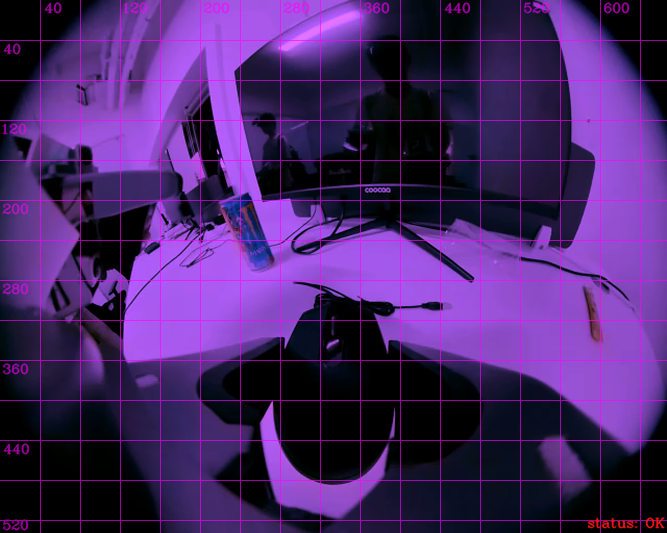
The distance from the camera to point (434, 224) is 12.9 inches.
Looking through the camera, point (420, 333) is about 5.9 inches away.
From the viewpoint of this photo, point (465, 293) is 7.0 inches away.
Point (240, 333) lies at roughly 7.2 inches from the camera.
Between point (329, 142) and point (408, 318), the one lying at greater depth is point (329, 142).
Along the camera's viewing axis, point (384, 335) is 6.2 inches out.
